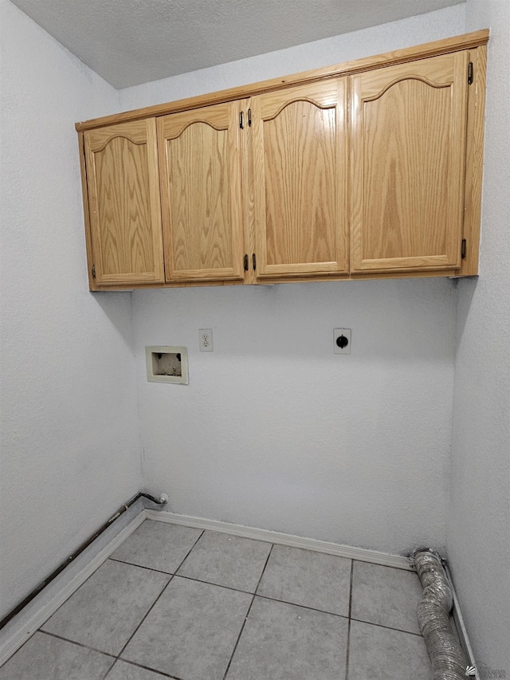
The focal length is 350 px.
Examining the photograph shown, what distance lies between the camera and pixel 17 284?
1336mm

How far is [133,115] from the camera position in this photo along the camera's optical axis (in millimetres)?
1492

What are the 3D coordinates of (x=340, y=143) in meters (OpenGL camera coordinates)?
(0.31, 0.71, -1.26)

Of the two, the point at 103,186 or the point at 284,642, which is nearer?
the point at 284,642

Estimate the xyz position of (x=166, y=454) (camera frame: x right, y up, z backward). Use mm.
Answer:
(-515, -672, -2029)

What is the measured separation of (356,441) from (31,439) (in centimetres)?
142

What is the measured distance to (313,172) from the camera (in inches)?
51.3

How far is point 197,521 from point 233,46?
2412 mm

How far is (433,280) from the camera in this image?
58.4 inches

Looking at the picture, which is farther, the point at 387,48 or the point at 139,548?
the point at 139,548

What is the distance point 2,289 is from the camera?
1280mm

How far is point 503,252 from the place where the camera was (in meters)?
0.97

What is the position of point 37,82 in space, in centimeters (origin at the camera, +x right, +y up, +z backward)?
(-88, 104, -140)

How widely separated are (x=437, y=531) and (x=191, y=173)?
195 cm

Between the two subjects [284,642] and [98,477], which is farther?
[98,477]

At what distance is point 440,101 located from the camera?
115cm

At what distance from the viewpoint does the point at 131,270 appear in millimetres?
1599

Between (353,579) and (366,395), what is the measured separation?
85 centimetres

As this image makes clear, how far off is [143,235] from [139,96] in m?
0.86

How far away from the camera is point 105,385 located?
1.80 metres

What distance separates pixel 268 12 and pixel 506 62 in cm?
93
